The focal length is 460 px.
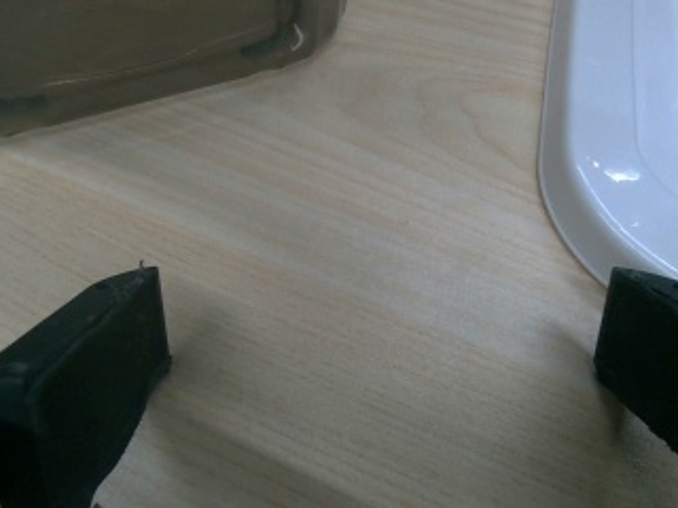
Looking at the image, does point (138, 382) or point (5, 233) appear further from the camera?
point (5, 233)

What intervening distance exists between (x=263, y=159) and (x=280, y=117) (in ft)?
0.050

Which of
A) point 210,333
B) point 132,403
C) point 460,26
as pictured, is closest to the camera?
point 132,403

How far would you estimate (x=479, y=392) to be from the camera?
3.69 inches

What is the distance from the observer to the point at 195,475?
87 millimetres

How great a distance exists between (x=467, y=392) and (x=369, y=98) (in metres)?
0.084

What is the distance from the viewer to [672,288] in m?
0.072

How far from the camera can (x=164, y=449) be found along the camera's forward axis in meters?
0.089

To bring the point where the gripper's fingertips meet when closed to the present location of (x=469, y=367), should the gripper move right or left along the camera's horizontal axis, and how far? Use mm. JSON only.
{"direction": "right", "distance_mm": 18}

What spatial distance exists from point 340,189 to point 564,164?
0.054 metres

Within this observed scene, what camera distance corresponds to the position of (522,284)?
105 mm

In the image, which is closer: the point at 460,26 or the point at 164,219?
the point at 164,219

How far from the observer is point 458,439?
0.090 m

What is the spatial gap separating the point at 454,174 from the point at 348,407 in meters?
0.064

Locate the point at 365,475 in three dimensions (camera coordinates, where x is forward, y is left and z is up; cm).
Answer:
(8.7, -0.5, -4.2)

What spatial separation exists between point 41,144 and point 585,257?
0.143 meters

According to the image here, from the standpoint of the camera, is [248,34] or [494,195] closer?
[494,195]

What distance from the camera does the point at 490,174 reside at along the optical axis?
4.69 inches

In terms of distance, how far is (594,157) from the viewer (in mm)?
106

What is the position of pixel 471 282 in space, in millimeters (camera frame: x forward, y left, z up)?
(105, -30, -6)

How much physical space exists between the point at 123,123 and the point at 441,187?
8.9 centimetres

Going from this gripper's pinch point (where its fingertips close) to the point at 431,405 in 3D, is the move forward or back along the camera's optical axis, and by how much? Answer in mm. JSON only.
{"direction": "back", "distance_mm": 20}

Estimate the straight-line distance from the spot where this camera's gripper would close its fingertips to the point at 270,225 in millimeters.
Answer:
29

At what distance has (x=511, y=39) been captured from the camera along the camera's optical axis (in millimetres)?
143

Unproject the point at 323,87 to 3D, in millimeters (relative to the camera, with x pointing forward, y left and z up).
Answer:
(134, 5, 49)

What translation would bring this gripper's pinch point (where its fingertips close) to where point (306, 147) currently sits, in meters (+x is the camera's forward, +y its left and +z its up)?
(0.012, 0.018, 0.035)

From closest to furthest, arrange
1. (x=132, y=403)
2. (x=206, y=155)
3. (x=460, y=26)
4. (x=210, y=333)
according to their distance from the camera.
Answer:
(x=132, y=403), (x=210, y=333), (x=206, y=155), (x=460, y=26)
